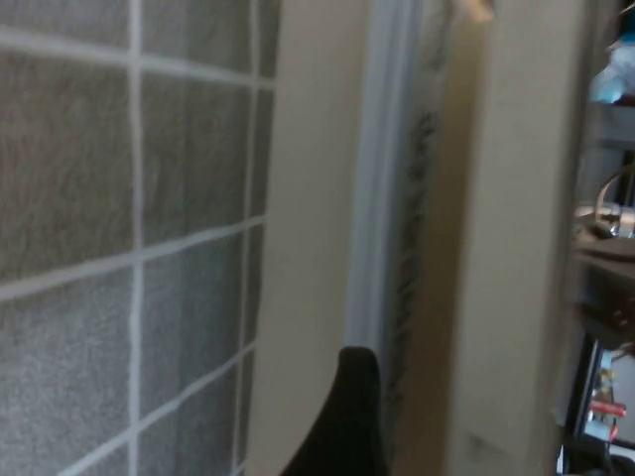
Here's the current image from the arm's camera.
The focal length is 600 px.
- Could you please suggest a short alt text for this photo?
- Close-up of a grey grid-patterned surface beside pale edges
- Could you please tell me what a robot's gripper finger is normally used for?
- It is normally used for grasping and holding objects.
- Judging by depth only, is the spot at (277, 295) nearer to the viewer than the spot at (107, 45)? Answer yes or no.
- no
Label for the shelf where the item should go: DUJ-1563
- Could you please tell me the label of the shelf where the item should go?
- DUJ-1563
- Can you tell me whether the spot at (109, 164) or the spot at (179, 158) is closer to the camera?
- the spot at (109, 164)
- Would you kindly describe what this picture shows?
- It is a blurry close-up of a grey surface with white grid lines next to pale upright edges, with a dark shape at the bottom and assorted clutter on the right.
- What's the range from the camera to the grid cloth at (69, 198)? Use cm. A rough figure will do. Say it as you would aloud.
- eleven centimetres
